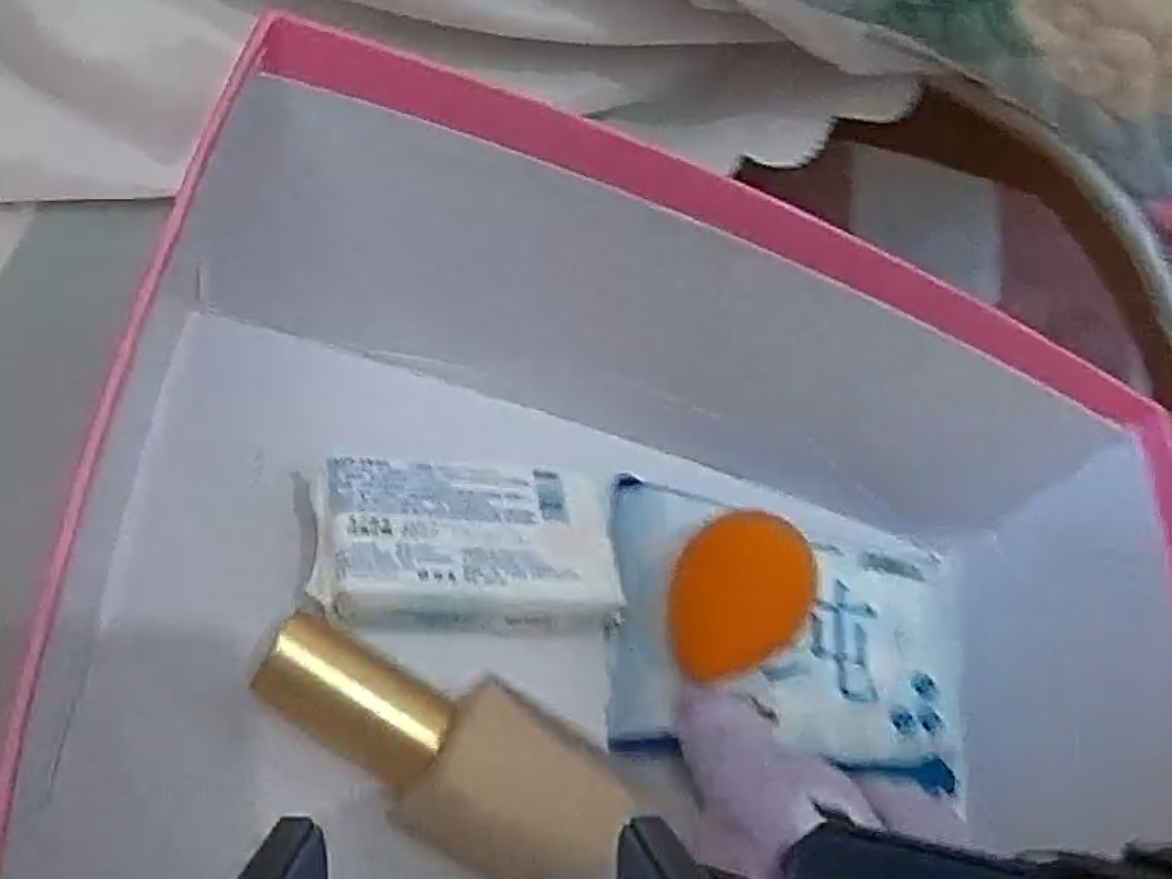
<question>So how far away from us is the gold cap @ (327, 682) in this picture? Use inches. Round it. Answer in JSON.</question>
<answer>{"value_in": 10}</answer>
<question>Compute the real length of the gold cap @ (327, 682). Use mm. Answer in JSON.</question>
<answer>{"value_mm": 43}</answer>
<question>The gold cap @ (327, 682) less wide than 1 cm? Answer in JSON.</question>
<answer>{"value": false}</answer>
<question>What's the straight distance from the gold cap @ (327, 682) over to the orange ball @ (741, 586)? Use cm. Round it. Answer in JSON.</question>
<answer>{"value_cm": 11}</answer>
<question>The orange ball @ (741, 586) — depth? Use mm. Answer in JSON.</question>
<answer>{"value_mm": 281}</answer>
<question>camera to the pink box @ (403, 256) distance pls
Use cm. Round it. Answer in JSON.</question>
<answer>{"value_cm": 28}</answer>
